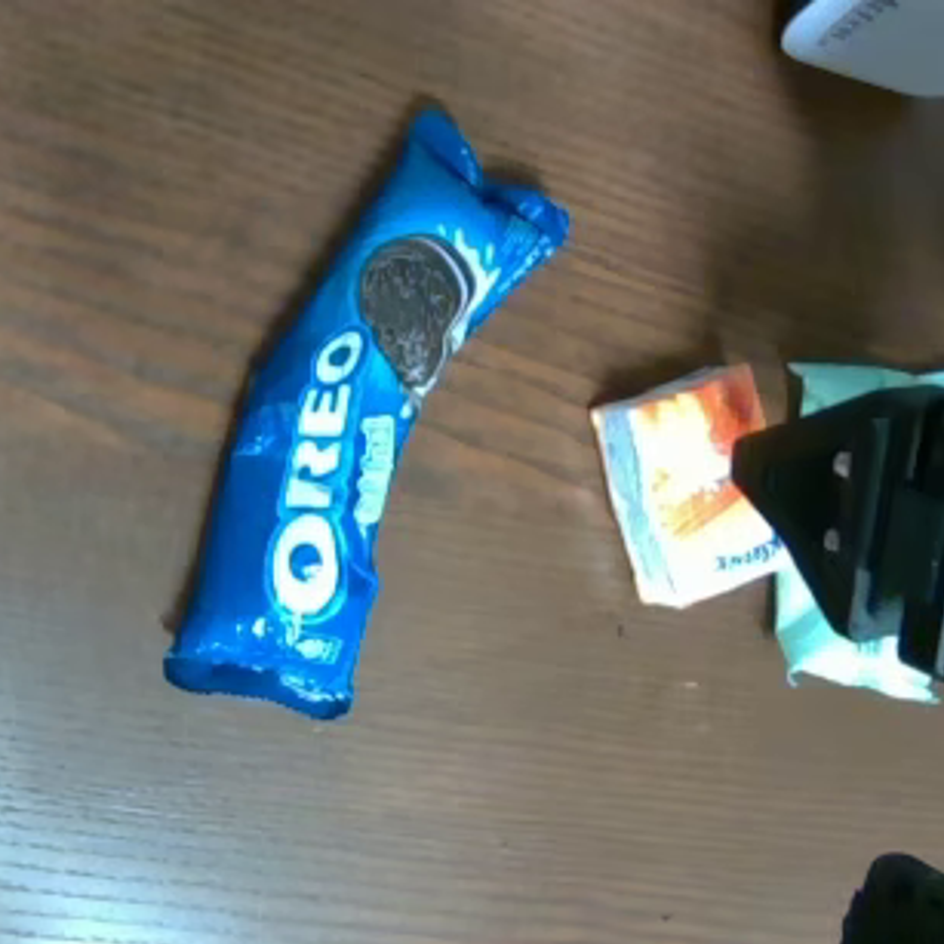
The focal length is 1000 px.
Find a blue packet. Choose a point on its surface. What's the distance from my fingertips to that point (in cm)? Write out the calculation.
Where the fingertips would meet: at (358, 909), depth ≈ 9.5 cm
Blue packet: at (459, 232), depth ≈ 30.4 cm
Forward = object depth − fingertip depth = 30.4 − 9.5 = 20.9 cm
Right of the fingertips ≈ 2.9 cm
Down from the fingertips ≈ -13.2 cm
Total distance = √(forward² + right² + down²) = √(20.9² + 2.9² + (-13.2)²) = 24.9 cm
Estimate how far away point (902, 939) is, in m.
0.09
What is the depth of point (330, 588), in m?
0.30
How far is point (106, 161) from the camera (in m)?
0.30
